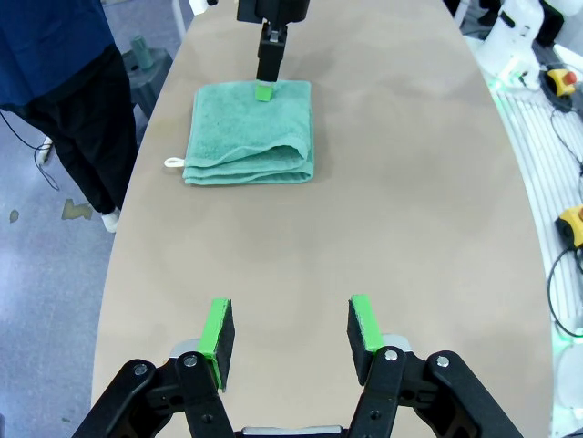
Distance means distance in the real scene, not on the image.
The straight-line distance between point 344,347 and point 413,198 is 21 centimeters.
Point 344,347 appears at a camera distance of 35 centimeters.
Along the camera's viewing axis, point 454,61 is 55 centimeters out.
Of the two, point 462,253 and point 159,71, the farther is point 159,71.
